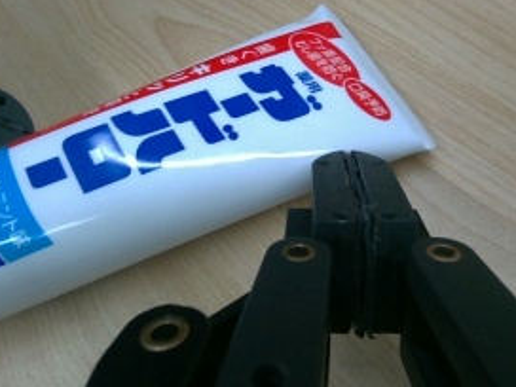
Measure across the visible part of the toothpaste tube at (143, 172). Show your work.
Physical size ≈ 4.0 cm
Endpoints: (115, 101), (172, 246)
Apparent size = √((172 - 115)² + (246 - 101)²) = 156 px
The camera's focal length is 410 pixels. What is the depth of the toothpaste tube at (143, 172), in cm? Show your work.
Depth = focal length · physical size / apparent size = 410 · 4.0 / 156 = 10.5 cm
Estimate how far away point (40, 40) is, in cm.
16.4
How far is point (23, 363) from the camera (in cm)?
11.1
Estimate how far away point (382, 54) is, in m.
0.136
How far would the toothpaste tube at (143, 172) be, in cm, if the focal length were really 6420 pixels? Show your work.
Depth = focal length · physical size / apparent size = 6420 · 4.0 / 156 = 164.6 cm
